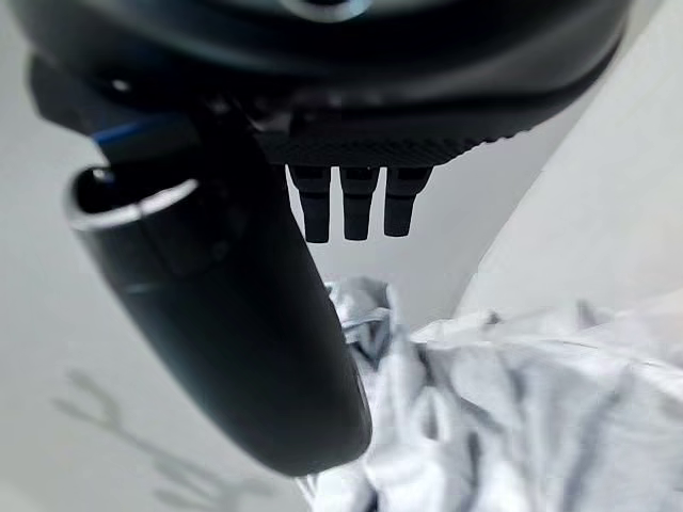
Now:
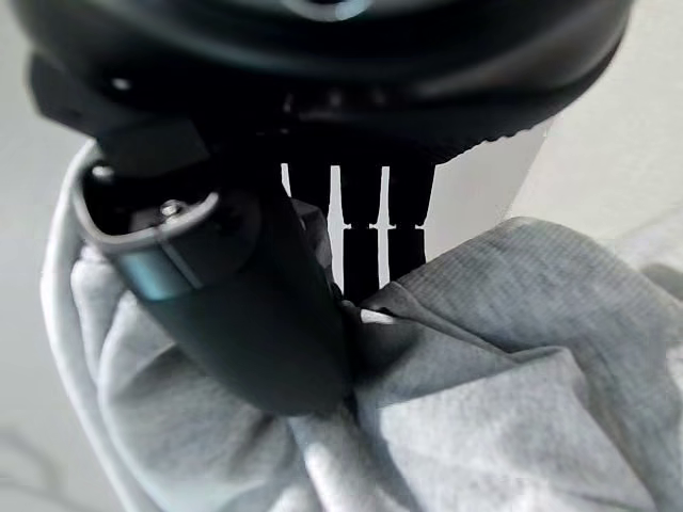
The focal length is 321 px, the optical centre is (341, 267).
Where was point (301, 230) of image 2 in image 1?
on the gripper
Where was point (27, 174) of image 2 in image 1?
hidden
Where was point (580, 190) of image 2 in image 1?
[540, 242]
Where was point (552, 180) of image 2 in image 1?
[524, 228]
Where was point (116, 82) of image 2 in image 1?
on the gripper
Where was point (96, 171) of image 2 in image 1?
on the gripper
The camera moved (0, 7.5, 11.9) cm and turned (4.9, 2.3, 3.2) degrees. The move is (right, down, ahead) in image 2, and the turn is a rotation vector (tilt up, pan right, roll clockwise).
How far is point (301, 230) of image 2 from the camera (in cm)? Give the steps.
In image 1: it moves with the camera, so can't triangulate
Depth by eye ≈ 6.2 cm
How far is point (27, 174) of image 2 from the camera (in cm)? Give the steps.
In image 1: hidden, so can't triangulate
Depth by eye ≈ 41.5 cm
